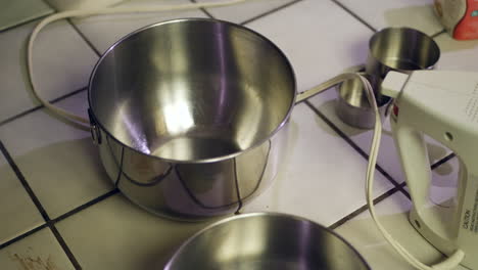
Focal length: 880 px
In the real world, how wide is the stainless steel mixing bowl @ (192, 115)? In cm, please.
Best guess: 19.0cm.
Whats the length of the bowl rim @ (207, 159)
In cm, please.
Looks like 17.4cm.
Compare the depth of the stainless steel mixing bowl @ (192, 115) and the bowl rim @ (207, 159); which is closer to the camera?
the bowl rim
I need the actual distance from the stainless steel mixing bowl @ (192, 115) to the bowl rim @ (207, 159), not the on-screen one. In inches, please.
Estimated: 5.9in.
